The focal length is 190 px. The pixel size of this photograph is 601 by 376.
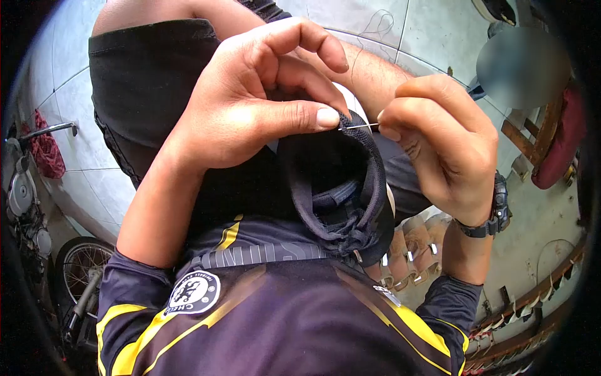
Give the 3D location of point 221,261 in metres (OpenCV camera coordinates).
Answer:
(-0.089, 0.090, 0.197)

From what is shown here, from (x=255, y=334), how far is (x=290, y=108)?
0.161m

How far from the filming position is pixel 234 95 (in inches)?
3.87

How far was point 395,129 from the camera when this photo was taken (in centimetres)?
12.2

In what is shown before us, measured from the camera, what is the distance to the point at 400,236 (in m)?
0.635

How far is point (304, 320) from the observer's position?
0.124 metres

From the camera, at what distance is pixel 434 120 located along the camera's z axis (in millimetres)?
84

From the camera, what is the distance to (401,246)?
1.988 feet

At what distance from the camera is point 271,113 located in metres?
0.108

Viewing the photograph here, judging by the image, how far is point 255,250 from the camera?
0.206 m

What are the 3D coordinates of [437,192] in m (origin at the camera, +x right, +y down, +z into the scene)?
(0.102, 0.007, 0.116)

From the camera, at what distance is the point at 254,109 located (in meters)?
0.103

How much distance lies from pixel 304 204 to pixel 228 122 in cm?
10.8

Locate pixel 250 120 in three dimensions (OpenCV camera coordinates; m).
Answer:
(-0.026, -0.034, 0.099)

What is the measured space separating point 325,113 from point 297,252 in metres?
0.160
